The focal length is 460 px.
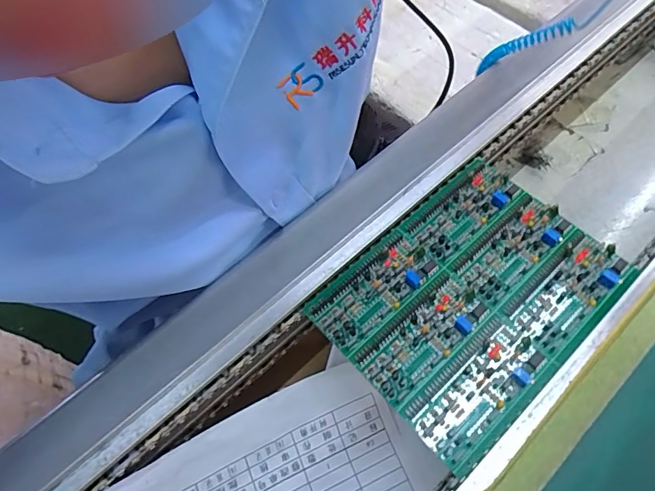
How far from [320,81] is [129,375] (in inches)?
7.67

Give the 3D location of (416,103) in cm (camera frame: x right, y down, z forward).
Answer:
(13.6, -21.6, 68.0)

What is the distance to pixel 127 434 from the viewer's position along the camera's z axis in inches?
9.95

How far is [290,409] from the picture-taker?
30.6 centimetres

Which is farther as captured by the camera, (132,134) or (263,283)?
(263,283)

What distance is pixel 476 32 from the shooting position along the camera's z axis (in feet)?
2.432

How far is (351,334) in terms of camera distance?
27.1cm

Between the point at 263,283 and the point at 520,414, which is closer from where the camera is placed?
the point at 520,414

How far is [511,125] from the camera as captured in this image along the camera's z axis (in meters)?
0.339

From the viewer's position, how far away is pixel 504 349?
0.839 ft

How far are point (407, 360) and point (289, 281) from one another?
8.5cm

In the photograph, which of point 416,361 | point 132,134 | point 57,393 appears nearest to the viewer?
point 132,134

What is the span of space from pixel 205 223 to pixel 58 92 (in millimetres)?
97

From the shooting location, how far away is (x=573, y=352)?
24.8 cm

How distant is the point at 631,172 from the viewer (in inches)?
16.82

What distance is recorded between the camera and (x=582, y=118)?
0.463 meters

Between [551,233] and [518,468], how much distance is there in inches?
5.66

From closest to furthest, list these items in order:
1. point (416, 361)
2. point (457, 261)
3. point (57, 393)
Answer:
1. point (416, 361)
2. point (457, 261)
3. point (57, 393)

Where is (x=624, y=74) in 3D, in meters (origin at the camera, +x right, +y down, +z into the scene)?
(0.338, -0.195, 0.494)

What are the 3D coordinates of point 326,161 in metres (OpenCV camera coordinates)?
(0.000, -0.053, 0.290)

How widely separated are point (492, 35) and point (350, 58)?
0.613 metres

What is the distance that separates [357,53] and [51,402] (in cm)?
85.0

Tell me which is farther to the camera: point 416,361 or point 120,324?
point 120,324
